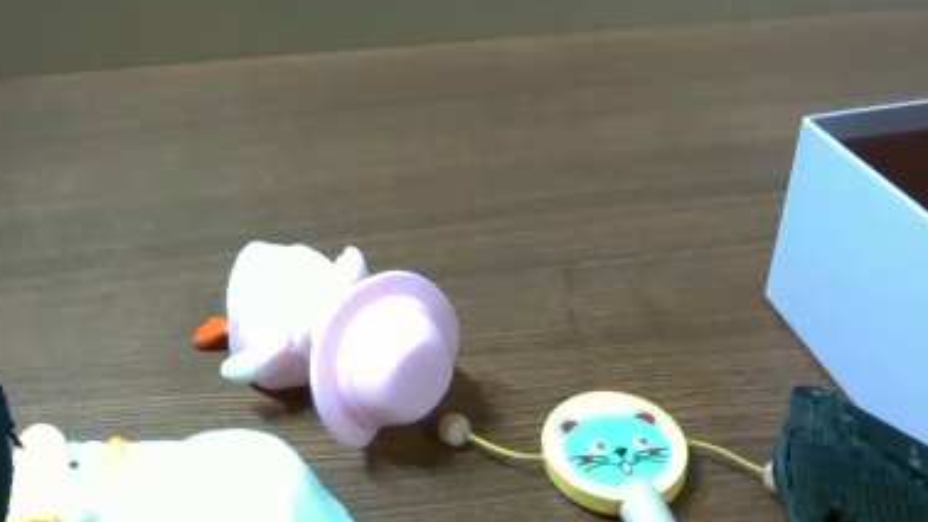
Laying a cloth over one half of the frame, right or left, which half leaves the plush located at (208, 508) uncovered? right
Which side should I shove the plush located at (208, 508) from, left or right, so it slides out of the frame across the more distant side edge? left
